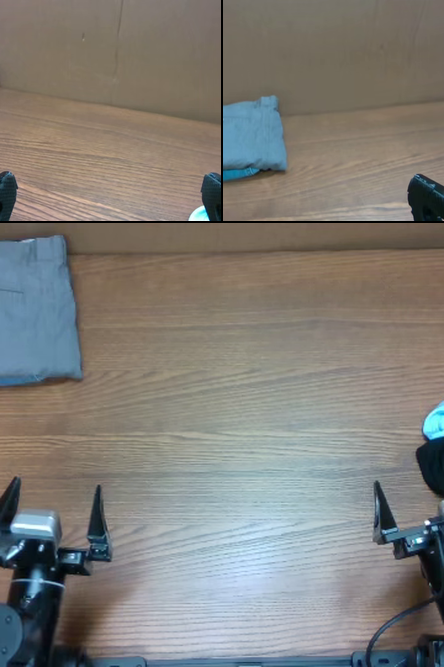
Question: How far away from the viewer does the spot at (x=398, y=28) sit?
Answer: About 593 mm

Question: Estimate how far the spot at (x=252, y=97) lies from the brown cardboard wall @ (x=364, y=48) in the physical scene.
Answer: About 378 mm

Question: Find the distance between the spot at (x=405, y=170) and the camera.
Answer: About 448 mm

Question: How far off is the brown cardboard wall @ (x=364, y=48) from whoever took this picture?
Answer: About 603 mm

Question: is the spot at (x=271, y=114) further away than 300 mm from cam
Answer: Yes

